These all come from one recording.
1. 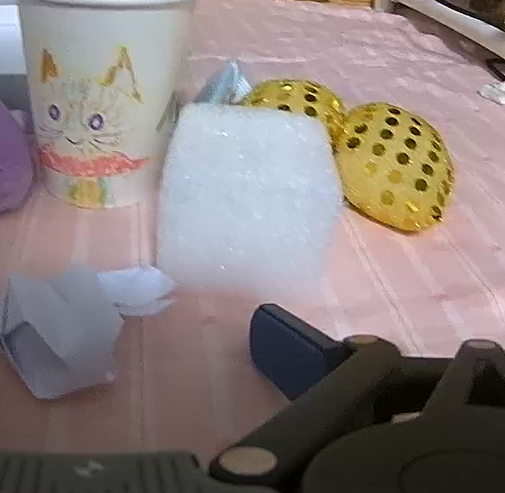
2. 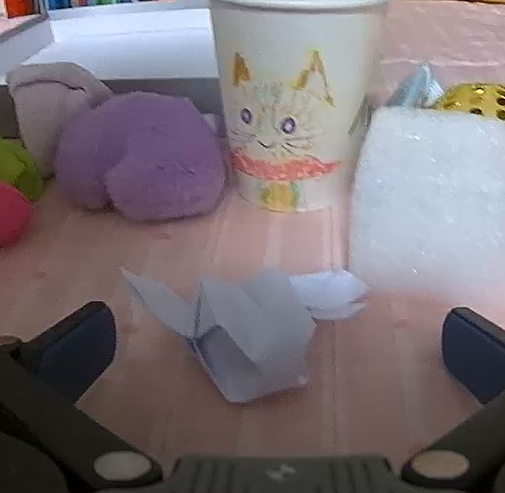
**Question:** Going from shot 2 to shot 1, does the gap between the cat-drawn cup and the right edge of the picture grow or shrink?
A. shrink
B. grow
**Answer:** B

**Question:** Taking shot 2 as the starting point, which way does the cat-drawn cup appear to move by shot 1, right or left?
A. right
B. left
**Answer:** B

